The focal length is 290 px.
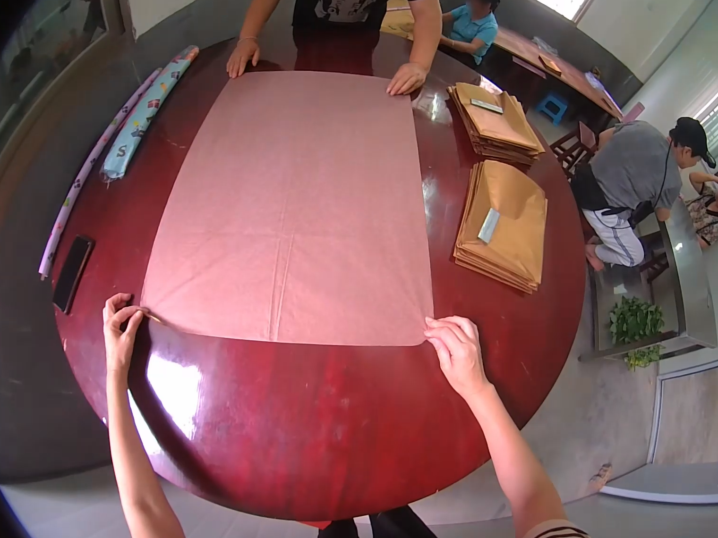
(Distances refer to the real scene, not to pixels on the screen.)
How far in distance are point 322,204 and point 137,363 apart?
16.94 inches

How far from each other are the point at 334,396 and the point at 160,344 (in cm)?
29.4

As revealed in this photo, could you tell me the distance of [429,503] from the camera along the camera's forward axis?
103.6 centimetres

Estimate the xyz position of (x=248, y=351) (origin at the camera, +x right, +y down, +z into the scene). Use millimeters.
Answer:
(-168, 121, 402)

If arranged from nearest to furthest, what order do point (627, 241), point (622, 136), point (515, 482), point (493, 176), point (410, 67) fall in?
point (515, 482)
point (493, 176)
point (410, 67)
point (622, 136)
point (627, 241)

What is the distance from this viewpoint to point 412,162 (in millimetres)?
570

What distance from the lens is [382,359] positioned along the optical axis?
0.42 m

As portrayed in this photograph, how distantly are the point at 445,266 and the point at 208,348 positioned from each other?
41.6 centimetres

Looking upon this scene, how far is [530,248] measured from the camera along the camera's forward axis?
1.649 feet

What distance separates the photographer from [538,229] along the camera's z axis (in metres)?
0.53

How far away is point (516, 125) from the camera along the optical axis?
0.62 meters

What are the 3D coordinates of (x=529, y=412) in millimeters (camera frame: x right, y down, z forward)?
(293, 256, 404)

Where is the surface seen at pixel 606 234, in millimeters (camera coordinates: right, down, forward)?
(1143, -168, 986)

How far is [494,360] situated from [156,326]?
56.6cm

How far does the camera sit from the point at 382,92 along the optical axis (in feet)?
2.21

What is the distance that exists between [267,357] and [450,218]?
1.319 ft

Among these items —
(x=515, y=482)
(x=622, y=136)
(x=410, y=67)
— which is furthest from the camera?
(x=622, y=136)

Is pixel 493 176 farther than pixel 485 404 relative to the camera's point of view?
Yes

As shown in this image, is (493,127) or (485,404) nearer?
(485,404)

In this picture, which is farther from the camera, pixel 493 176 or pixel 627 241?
pixel 627 241

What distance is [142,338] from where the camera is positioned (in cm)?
37.5

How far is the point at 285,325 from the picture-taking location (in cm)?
42.2

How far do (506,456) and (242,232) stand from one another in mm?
538
